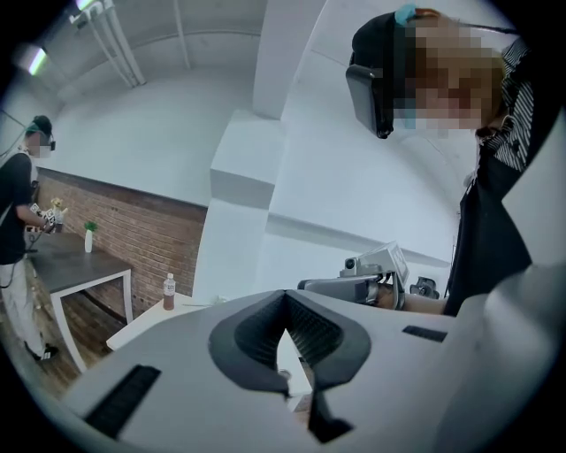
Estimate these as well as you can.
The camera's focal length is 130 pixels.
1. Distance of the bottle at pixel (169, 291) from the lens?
Roughly 525 millimetres.
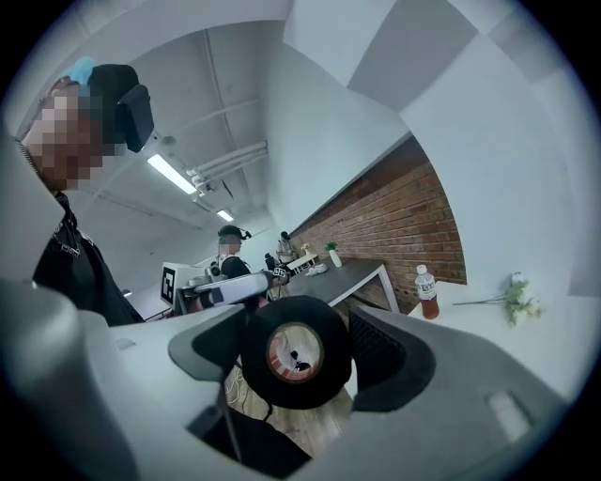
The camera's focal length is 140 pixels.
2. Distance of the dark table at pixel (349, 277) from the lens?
Roughly 1030 millimetres.
